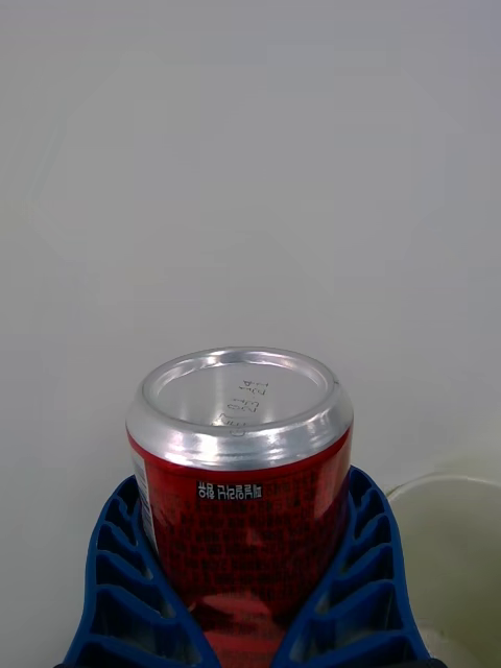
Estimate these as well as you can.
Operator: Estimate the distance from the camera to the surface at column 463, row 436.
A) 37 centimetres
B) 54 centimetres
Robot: A
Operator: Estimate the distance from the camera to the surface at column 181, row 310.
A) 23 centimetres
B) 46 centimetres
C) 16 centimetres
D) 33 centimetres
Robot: A
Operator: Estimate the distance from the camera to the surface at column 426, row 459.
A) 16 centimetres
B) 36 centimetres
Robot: B
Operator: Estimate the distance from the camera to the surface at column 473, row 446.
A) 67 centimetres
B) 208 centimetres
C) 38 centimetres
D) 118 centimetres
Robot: C
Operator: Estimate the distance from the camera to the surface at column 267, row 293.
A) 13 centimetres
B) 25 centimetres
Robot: B
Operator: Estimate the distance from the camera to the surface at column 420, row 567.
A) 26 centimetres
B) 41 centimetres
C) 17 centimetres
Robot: B
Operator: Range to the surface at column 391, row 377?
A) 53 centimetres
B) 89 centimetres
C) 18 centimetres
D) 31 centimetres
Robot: D
